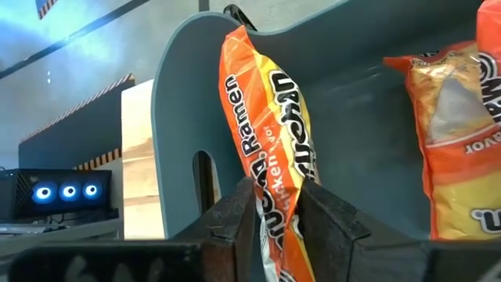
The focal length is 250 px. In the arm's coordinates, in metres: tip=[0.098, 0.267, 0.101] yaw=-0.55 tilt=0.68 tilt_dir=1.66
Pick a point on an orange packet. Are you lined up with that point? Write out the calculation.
Orange packet: at (269, 141)
Going straight down, the gripper lands at: (276, 187)
Gap right in the picture ≈ 0.002 m
Gap up in the picture ≈ 0.019 m
Picture right, in the arm's axes = (cos(yaw), sin(yaw)) = (cos(-0.55), sin(-0.55)) = (0.853, -0.523)
Picture up, in the arm's axes = (-sin(yaw), cos(yaw)) = (0.523, 0.853)
Move = gap right * picture right + gap up * picture up = 0.002 * (0.853, -0.523) + 0.019 * (0.523, 0.853) = (0.012, 0.015) m
Target = tip + move = (0.098, 0.267) + (0.012, 0.015) = (0.110, 0.282) m
Length of the move = sqrt(0.012^2 + 0.015^2) = 0.019 m
Lined up (within 0.02 m)? 0.019 < 0.02, so yes
